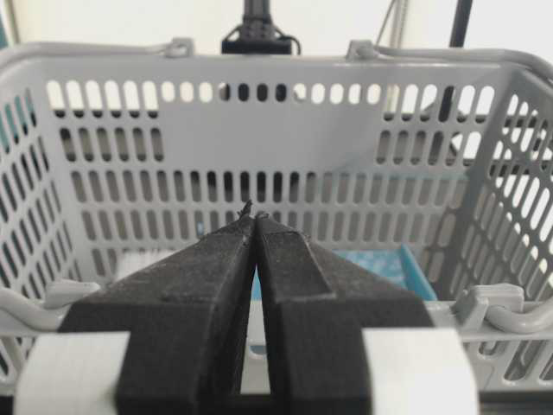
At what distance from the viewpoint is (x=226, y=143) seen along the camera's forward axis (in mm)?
488

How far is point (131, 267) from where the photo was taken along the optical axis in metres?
0.474

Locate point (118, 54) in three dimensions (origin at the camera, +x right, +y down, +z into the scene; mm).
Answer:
(-116, -118, 431)

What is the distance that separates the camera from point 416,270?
17.56 inches

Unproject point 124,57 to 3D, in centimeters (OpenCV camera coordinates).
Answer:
(-11.1, -11.5, 43.1)

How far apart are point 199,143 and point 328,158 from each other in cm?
11.8

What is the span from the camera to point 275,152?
0.495 metres

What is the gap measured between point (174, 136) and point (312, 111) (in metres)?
0.123

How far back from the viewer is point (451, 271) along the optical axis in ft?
1.812

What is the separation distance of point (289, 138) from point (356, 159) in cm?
6.6

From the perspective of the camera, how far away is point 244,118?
1.565ft

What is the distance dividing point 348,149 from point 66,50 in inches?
9.88

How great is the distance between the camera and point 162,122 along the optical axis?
477mm

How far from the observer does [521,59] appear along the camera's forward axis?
1.436ft

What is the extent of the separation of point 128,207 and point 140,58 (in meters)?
0.152

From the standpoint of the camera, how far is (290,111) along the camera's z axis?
1.559 feet

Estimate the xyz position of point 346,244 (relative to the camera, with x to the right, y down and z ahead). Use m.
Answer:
(0.080, 0.040, 0.551)
